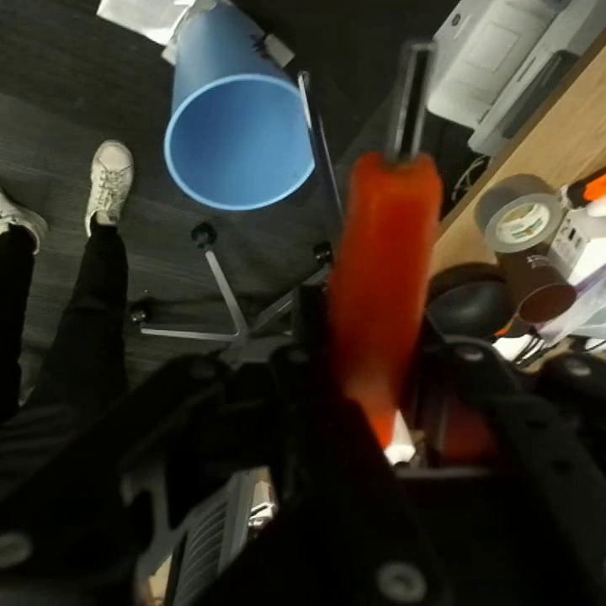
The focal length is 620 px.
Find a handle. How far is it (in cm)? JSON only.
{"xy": [385, 268], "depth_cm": 12.5}
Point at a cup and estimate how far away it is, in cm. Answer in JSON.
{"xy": [239, 139], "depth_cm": 40.9}
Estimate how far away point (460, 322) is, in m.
1.02
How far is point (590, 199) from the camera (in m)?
0.89
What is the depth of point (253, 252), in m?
1.91
